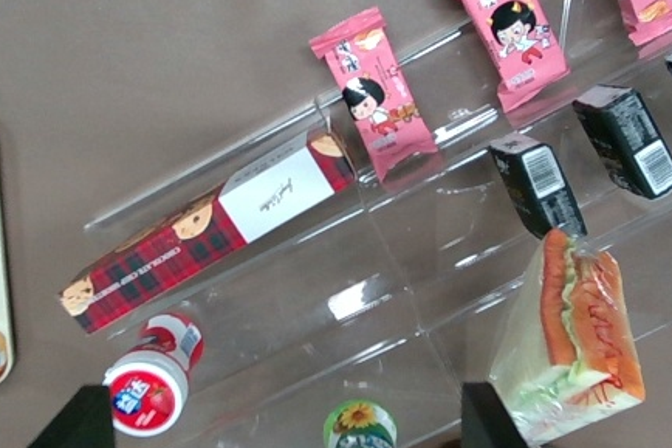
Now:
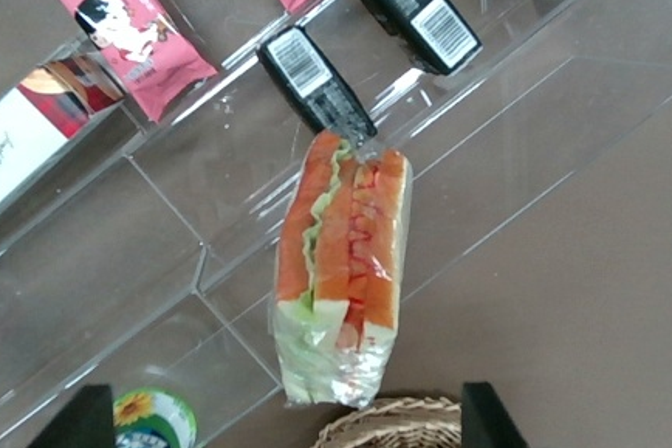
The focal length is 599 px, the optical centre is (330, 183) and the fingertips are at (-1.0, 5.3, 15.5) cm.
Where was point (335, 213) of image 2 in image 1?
[576, 300]
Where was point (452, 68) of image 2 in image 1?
[657, 196]
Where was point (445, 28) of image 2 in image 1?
[659, 164]
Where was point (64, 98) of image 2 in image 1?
[340, 161]
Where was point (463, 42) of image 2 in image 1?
[670, 177]
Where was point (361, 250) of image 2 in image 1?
[606, 335]
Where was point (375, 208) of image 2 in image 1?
[605, 301]
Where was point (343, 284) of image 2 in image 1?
[602, 360]
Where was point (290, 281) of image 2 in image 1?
[560, 350]
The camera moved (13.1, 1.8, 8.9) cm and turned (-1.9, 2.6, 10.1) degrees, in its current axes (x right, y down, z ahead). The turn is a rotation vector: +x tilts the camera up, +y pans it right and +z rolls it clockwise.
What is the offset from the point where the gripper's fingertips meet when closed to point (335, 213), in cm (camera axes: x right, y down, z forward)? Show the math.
In image 1: (576, 300)
Lens distortion: small
Without the rotation = (576, 300) rotated by (1.9, -2.6, -10.1) degrees = (558, 236)
Disparity in x = 558 − 335 = 223 px
Pixels from centre = 558 − 330 = 228 px
Depth = (focal length × move right − pixels from centre × move ahead) ÷ disparity = (599 × 13.1 − 228 × 8.9) ÷ 223 = (7846.9 − 2029.2) ÷ 223 = 5817.7 ÷ 223 = 26.1 cm
Right of the camera = (x − centre x) × depth ÷ focal length = (335 − 330) × 26.1 ÷ 599 = 0.2 cm
Down from the camera = (y − centre y) × depth ÷ focal length = (213 − 183) × 26.1 ÷ 599 = 1.3 cm
From the fingertips = (right, down, depth) − fingertips = (0.2, 1.3, 26.1) − (-1.0, 5.3, 15.5) = (1.2, -4.0, 10.6) cm
Between the fingers? no
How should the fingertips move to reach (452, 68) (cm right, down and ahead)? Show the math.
In image 1: (657, 196)
Lens distortion: small
Without the rotation = (657, 196) rotated by (1.9, -2.6, -10.1) degrees = (619, 122)
Disparity in x = 619 − 452 = 167 px
Pixels from centre = 619 − 330 = 289 px
Depth = (focal length × move right − pixels from centre × move ahead) ÷ disparity = (599 × 13.1 − 289 × 8.9) ÷ 167 = (7846.9 − 2572.1) ÷ 167 = 5274.8 ÷ 167 = 31.6 cm
Right of the camera = (x − centre x) × depth ÷ focal length = (452 − 330) × 31.6 ÷ 599 = 6.4 cm
Down from the camera = (y − centre y) × depth ÷ focal length = (68 − 183) × 31.6 ÷ 599 = -6.1 cm
From the fingertips = (right, down, depth) − fingertips = (6.4, -6.1, 31.6) − (-1.0, 5.3, 15.5) = (7.4, -11.4, 16.1) cm
Between the fingers? no
